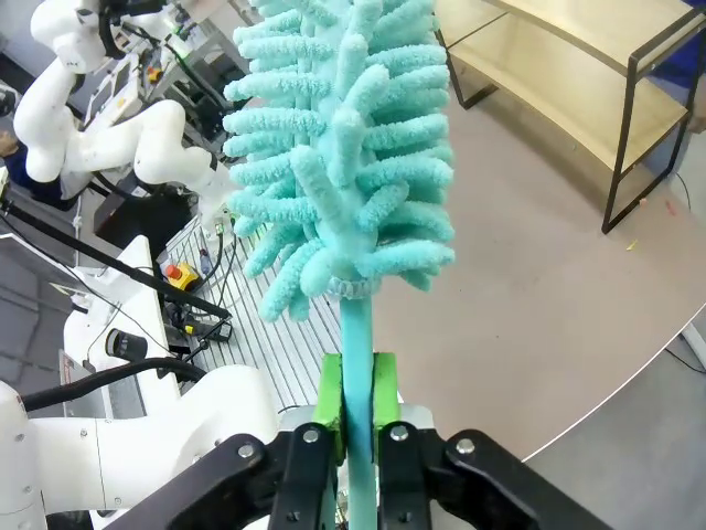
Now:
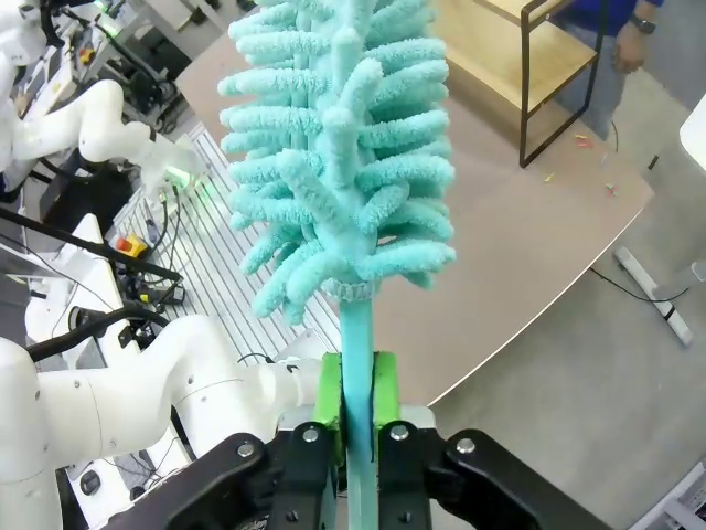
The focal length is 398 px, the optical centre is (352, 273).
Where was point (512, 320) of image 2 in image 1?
[582, 402]
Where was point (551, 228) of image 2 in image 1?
[631, 301]
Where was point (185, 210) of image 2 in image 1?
[242, 245]
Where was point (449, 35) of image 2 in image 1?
[535, 82]
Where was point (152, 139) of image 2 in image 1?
[213, 167]
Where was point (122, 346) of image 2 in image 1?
[159, 376]
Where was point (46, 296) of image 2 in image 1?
[88, 311]
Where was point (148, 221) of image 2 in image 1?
[202, 251]
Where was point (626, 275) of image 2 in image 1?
[686, 346]
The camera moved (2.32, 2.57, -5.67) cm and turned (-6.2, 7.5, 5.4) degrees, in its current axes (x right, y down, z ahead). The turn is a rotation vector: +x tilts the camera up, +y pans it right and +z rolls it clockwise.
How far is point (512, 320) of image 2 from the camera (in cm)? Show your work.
Match in image 1: (582, 402)
Lens distortion: too large to triangulate
Depth by eye ≈ 61.4 cm
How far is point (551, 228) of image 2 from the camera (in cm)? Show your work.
Match in image 1: (631, 301)
Lens distortion: too large to triangulate
Depth by eye ≈ 62.2 cm
